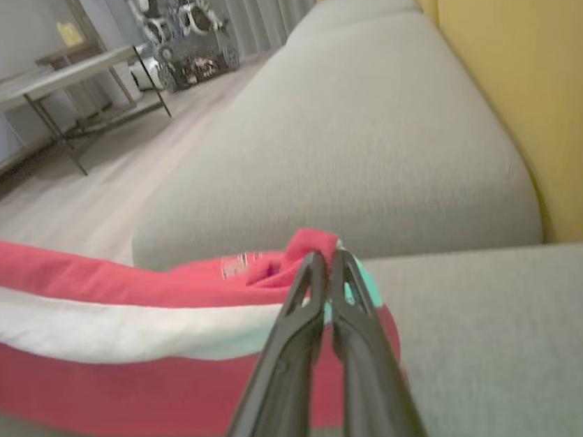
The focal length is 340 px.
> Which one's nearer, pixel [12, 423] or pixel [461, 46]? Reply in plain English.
Pixel [12, 423] is in front.
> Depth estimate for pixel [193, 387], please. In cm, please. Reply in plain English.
16.5cm.
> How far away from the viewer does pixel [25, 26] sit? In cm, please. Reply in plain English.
About 257.1cm from the camera.
